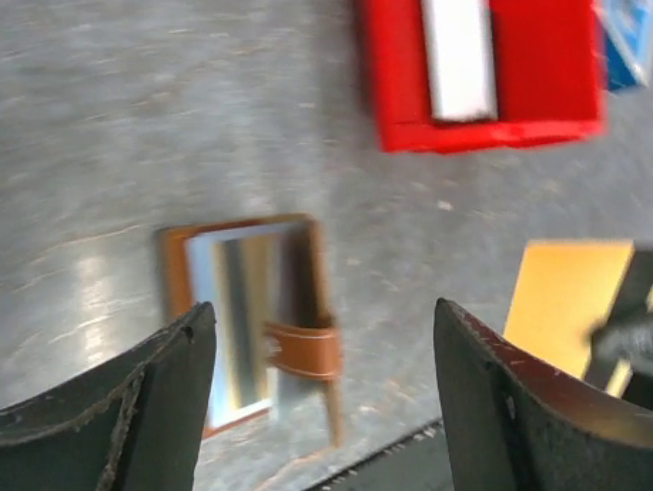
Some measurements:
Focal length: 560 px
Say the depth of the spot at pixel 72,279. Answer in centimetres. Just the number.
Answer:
23.7
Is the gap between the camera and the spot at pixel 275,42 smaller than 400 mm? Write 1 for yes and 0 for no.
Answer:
1
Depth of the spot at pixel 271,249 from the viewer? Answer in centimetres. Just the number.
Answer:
30.0
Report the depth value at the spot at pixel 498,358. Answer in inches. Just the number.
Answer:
4.1
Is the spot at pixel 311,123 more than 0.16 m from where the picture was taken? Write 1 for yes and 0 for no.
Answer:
1
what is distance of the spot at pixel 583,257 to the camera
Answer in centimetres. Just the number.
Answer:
18.6
